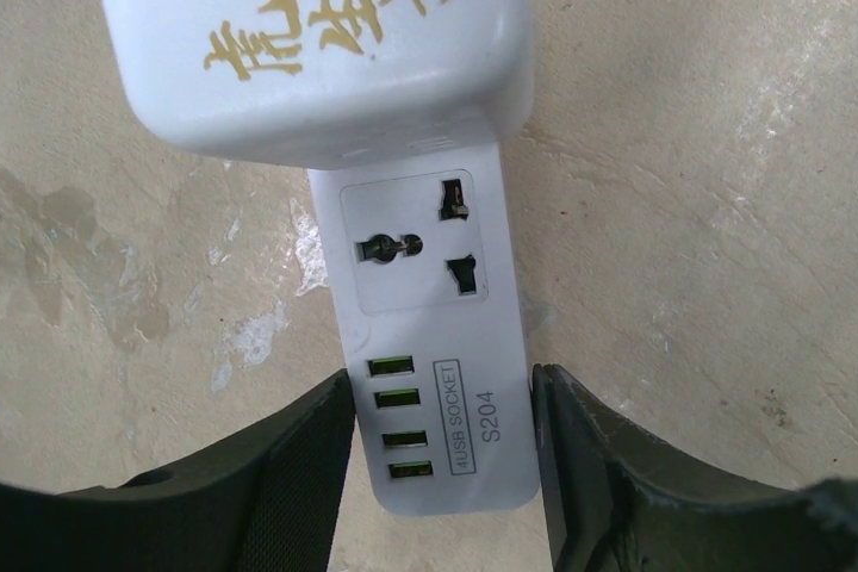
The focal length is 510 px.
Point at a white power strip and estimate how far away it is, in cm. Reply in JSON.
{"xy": [414, 227], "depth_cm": 12.6}
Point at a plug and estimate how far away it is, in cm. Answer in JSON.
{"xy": [365, 89], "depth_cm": 6.6}
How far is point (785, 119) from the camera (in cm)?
14.6
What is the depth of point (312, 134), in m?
0.073
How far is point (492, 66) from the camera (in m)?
0.065
